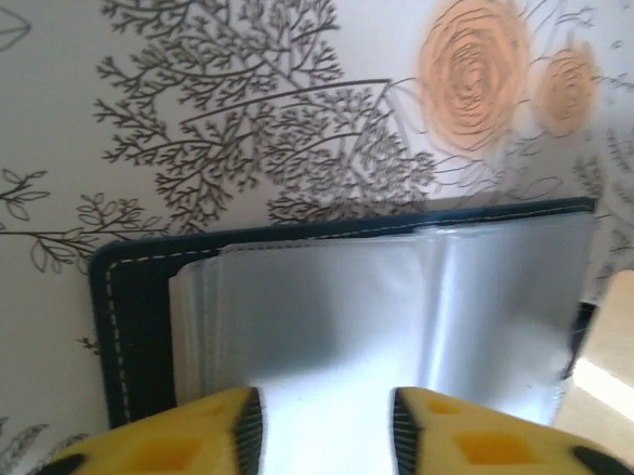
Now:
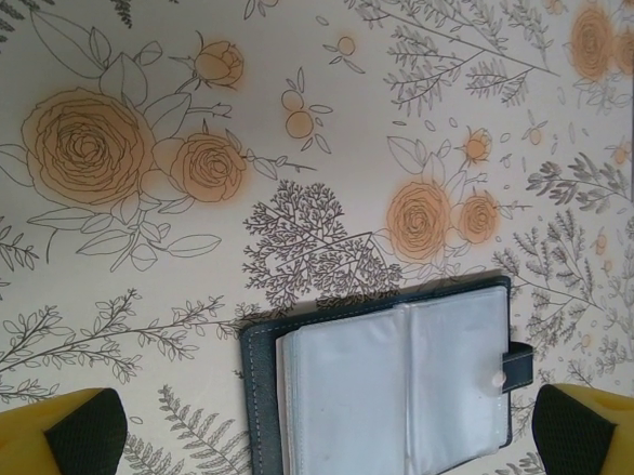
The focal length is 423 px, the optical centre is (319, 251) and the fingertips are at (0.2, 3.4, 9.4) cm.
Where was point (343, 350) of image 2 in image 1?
[317, 300]
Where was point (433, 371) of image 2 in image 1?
[468, 349]
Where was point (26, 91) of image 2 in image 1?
out of view
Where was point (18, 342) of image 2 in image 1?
out of view
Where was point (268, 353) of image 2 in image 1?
[153, 302]
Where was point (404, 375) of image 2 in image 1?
[421, 352]
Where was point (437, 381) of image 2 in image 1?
[472, 363]
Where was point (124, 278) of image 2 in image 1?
out of view
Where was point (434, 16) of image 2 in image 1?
out of view
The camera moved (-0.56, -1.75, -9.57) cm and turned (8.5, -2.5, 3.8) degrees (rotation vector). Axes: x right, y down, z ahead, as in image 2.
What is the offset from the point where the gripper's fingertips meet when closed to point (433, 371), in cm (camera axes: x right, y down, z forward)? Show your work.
Same point in image 1: (468, 349)
Lens distortion: small
Corrected for the turn = (468, 349) rotated by (-8.5, 2.5, -3.8) degrees = (505, 409)
Parallax in x = 505 − 433 = 72 px
Pixels from centre = 505 − 319 = 186 px
Depth = (focal length × move right − pixels from centre × move ahead) / parallax = (423 × (-0.56) − 186 × (-9.57)) / 72 = (-236.88 − (-1780.02)) / 72 = 1543.14 / 72 = 21.4 cm
Right of the camera = (x − centre x) × depth / focal length = (433 − 319) × 21.4 / 423 = 5.8 cm
Down from the camera = (y − centre y) × depth / focal length = (371 − 251) × 21.4 / 423 = 6.1 cm
Offset = (right, down, depth) − fingertips = (5.8, 6.1, 21.4) − (0.2, 3.4, 9.4) = (5.6, 2.7, 12.0) cm
Between the fingers? no
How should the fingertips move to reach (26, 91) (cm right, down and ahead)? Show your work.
Same point in image 1: out of view, so can't triangulate
Estimated depth ≈ 13.5 cm
Right of the camera ≈ -9.5 cm
Down from the camera ≈ -5.2 cm
Offset = (right, down, depth) − fingertips = (-9.5, -5.2, 13.5) − (0.2, 3.4, 9.4) = (-9.7, -8.6, 4.1) cm
Between the fingers? no
